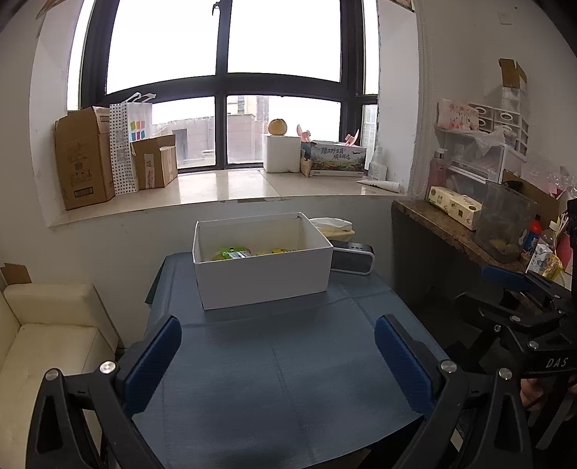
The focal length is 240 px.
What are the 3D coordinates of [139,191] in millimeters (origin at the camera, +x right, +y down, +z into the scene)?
(-615, -189, 823)

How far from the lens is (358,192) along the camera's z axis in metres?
0.860

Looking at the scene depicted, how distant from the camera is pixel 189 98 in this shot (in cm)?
96.5

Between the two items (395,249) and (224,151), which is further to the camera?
(224,151)

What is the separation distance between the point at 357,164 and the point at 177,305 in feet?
3.300

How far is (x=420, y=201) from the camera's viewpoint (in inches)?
34.61

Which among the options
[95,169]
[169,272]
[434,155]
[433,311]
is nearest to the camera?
[169,272]

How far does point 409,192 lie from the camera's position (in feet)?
2.907

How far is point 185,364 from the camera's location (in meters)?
0.327

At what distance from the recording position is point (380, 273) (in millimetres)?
1036

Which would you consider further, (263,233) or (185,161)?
(185,161)

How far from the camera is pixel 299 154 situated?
1.065m

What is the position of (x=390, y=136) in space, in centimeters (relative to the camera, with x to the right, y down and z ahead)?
(46.3, -44.6, 93.0)

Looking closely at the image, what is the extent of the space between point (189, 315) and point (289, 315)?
0.210m

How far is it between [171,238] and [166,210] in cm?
9.7

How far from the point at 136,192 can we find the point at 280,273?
72.7 cm

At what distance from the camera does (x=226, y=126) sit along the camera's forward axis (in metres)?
1.089

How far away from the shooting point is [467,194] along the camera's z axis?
76.5cm

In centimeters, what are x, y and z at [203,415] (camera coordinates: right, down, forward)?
(-12.1, 26.0, 25.0)

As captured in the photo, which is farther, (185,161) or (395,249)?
(185,161)

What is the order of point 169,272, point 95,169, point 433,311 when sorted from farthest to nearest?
point 433,311 → point 95,169 → point 169,272

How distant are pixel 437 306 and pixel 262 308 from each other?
1338 mm

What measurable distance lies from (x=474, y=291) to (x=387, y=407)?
3.924 ft
